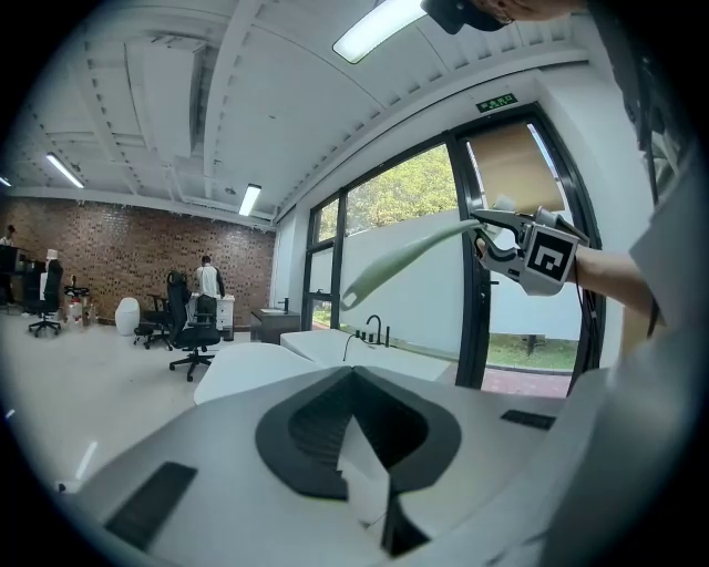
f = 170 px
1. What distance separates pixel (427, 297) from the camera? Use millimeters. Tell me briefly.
Pixel (427, 297) lies at roughly 1750 mm from the camera.
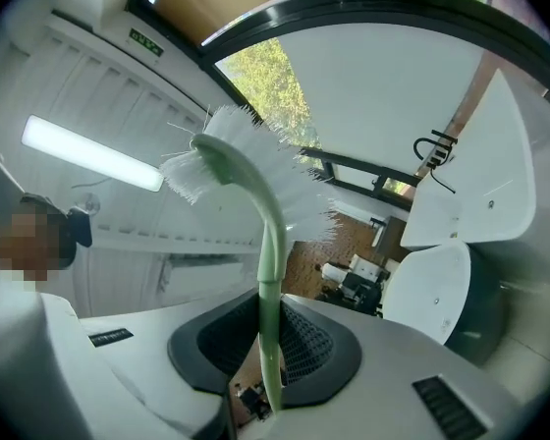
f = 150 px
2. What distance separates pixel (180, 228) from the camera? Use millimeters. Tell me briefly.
Pixel (180, 228) lies at roughly 2262 mm from the camera.
